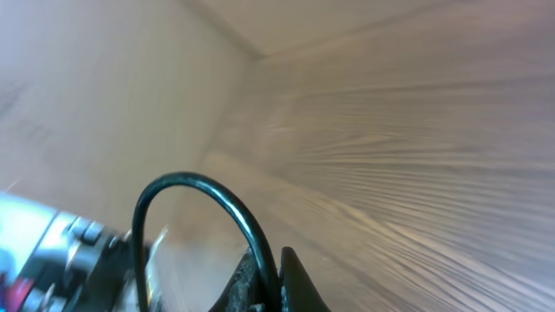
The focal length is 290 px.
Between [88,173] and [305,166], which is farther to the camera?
[88,173]

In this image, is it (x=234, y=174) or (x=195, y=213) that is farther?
(x=195, y=213)

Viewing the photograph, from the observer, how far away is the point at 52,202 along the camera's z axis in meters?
0.850

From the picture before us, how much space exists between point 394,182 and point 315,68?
406mm

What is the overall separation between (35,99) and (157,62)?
0.349 metres

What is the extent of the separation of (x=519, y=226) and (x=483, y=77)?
0.195 metres

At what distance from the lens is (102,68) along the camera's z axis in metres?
0.876

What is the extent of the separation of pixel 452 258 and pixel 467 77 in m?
0.238

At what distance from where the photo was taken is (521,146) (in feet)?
0.983

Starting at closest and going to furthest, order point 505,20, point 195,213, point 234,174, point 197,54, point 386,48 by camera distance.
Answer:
point 505,20
point 386,48
point 234,174
point 195,213
point 197,54

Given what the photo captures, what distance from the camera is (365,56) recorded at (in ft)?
1.889

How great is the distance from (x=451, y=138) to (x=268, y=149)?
421 mm

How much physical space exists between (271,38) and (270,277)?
3.020 feet

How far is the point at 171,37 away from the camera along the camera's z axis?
949 millimetres

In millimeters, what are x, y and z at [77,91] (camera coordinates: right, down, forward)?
(-592, -191, 853)

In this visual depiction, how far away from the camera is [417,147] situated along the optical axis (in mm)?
394

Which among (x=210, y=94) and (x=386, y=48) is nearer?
(x=386, y=48)

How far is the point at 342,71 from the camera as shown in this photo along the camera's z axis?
615 mm

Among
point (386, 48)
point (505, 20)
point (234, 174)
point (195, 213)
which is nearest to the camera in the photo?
point (505, 20)

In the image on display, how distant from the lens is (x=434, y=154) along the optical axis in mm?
370

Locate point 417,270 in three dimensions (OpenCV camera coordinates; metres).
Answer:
(0.156, 0.128, 0.323)

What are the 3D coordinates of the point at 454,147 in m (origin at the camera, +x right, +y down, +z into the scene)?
(0.217, -0.011, 0.354)

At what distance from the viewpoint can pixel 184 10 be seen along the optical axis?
37.52 inches
